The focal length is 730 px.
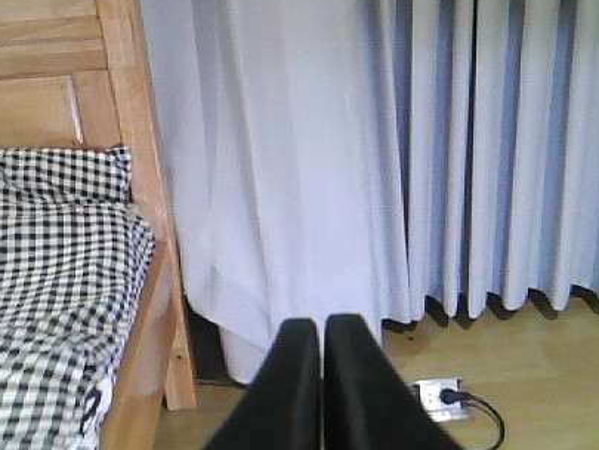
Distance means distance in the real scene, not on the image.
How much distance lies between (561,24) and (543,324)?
69.0cm

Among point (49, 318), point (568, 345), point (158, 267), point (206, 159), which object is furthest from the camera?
point (568, 345)

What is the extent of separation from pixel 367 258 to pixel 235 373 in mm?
384

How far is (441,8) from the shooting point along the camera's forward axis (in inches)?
57.60

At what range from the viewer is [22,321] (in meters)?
0.898

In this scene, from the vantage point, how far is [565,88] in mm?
1544

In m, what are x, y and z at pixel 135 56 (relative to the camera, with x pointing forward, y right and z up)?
(1.232, -0.276, 0.283)

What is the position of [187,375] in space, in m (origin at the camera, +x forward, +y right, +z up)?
(1.509, -0.225, -0.302)

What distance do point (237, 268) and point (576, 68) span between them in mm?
806

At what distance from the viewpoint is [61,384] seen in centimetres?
77.2

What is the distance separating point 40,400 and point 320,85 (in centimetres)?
82.5

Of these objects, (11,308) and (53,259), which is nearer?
(11,308)

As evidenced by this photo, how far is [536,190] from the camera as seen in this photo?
5.301ft

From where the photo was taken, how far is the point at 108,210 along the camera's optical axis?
1.184 meters

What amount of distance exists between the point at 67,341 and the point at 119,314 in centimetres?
14.7

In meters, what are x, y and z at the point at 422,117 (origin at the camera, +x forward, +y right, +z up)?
(1.507, 0.256, 0.223)

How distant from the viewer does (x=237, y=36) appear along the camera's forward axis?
4.222 feet

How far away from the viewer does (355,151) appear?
4.627 ft

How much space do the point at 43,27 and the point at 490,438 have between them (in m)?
1.090

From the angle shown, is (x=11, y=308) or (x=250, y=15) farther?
(x=250, y=15)

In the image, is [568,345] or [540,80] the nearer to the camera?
[540,80]

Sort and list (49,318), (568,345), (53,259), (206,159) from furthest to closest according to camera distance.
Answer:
(568,345), (206,159), (53,259), (49,318)

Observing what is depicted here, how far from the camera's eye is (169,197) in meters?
1.382
